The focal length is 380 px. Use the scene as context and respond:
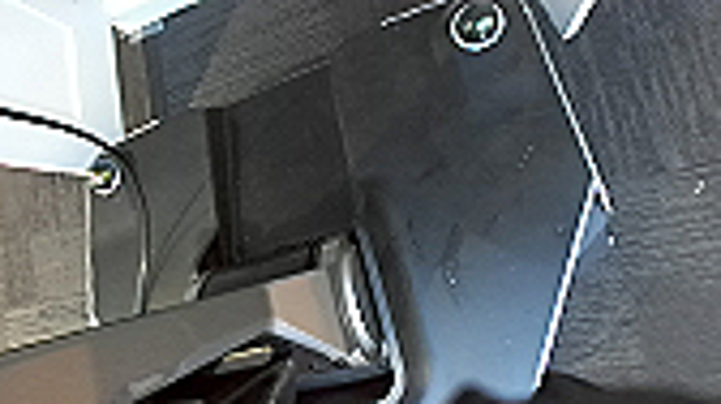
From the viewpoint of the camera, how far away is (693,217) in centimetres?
50.8

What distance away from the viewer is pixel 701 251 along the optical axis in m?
0.507
